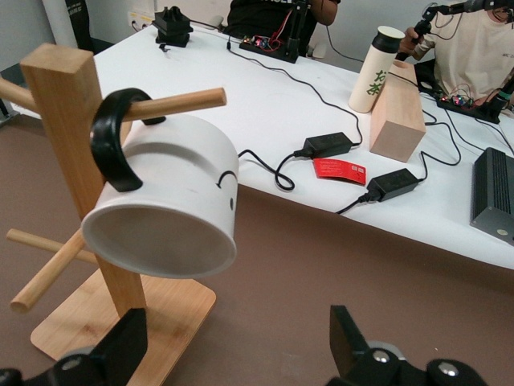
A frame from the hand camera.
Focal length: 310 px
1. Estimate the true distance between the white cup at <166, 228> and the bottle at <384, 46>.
768mm
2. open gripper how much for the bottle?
65mm
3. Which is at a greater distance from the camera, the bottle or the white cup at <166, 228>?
the bottle
